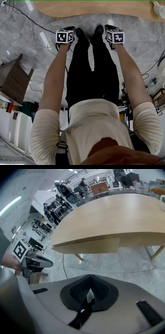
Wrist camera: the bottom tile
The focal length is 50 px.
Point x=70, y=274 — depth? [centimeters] roughly 71.1 centimeters
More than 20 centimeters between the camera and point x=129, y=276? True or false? true
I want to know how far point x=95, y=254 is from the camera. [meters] roughly 0.601 meters
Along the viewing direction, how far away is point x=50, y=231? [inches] roughly 135.6 inches
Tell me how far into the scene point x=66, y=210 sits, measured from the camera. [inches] roughly 91.8 inches
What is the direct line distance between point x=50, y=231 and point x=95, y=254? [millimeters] roughly 4308 millimeters
